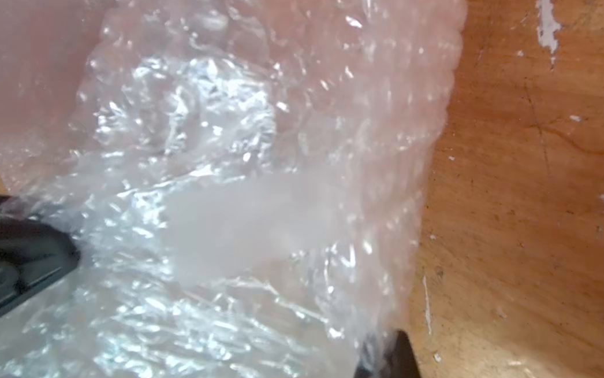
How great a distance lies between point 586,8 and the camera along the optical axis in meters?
0.116

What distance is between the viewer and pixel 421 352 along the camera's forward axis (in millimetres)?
156

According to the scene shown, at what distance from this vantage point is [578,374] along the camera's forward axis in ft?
0.394

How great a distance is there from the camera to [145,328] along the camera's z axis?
0.393 ft

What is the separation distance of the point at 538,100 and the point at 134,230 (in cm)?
13.6

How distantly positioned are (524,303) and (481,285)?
16 millimetres

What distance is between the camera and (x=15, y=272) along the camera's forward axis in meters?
0.119

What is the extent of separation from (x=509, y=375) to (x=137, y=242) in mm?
127

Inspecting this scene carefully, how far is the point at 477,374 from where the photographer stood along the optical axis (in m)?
0.142

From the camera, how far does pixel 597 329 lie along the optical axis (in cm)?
11.6

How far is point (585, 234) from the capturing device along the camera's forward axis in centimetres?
11.8

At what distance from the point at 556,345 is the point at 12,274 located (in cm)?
16.0

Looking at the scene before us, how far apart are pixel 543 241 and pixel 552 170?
24 mm

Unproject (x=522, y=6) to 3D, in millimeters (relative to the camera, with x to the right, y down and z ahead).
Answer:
(86, -67, 131)

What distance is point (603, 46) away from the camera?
0.372ft

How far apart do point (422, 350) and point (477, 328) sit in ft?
0.082

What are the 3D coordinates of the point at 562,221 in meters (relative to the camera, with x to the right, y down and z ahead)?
(0.091, 0.011, 0.123)

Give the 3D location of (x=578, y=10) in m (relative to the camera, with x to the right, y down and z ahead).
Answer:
(0.101, -0.061, 0.118)
